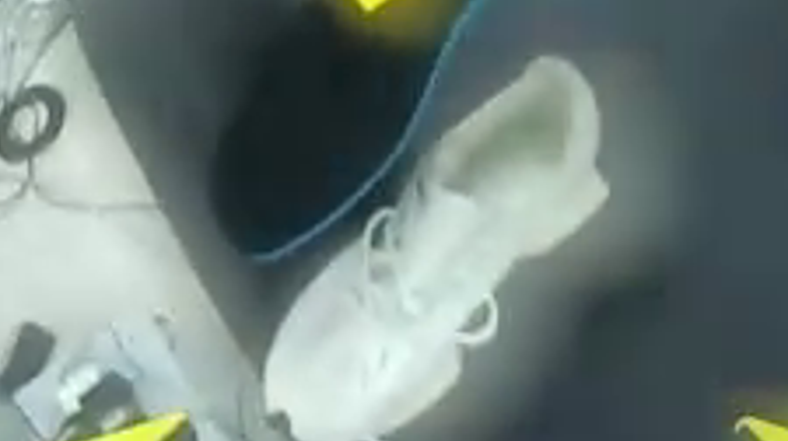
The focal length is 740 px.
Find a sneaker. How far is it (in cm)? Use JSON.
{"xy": [422, 253], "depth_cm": 40.7}
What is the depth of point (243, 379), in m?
1.174
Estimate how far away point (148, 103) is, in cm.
58.3
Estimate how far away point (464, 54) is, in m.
0.591
